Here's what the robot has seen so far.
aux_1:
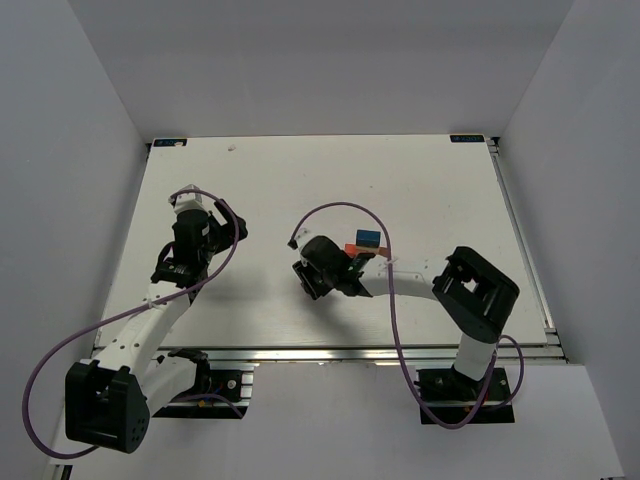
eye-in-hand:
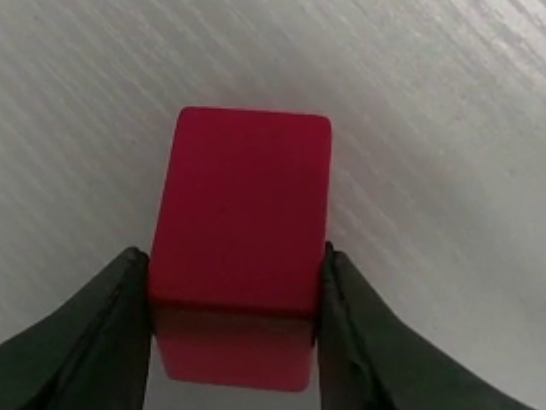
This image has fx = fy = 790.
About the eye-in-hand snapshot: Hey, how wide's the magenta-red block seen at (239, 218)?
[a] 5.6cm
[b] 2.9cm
[b]
